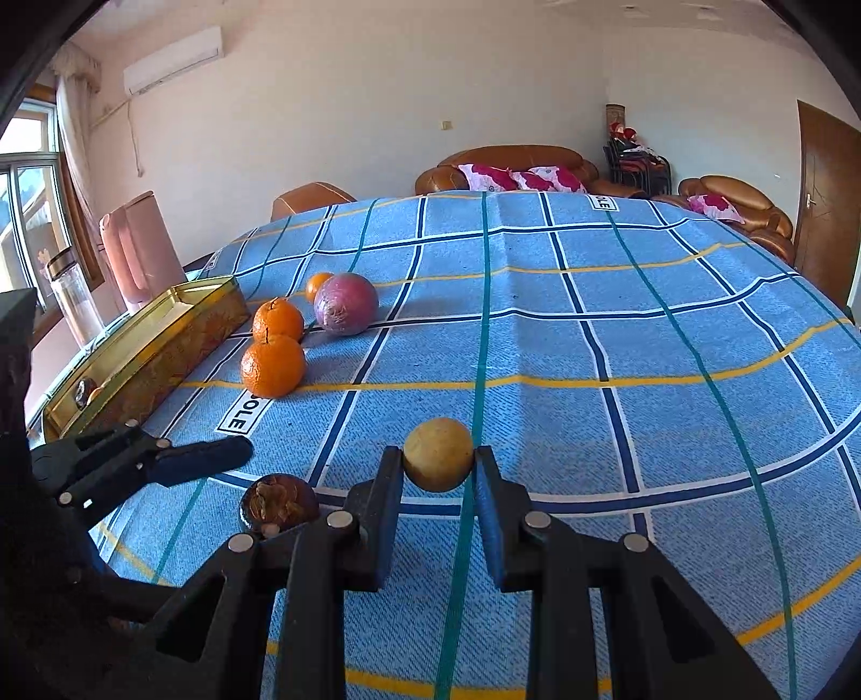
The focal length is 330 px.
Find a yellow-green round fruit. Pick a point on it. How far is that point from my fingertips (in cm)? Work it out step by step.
Where the fingertips would meet: pixel (437, 462), depth ≈ 12.9 cm
Yellow-green round fruit: pixel (437, 448), depth ≈ 10.9 cm
Ahead = object depth - fingertip depth = 10.9 - 12.9 = -2.0 cm
Right of the fingertips ≈ 0.0 cm
Down from the fingertips ≈ -1.0 cm
Straight-line distance = √(ahead² + right² + down²) = √((-2.0)² + 0.0² + (-1.0)²) = 2.2 cm
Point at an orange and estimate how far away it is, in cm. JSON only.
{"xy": [273, 368], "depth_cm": 19.5}
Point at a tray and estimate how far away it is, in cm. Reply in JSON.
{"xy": [156, 348], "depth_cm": 22.2}
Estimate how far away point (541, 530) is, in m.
0.07
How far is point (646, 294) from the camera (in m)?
0.24
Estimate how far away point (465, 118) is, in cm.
230.9
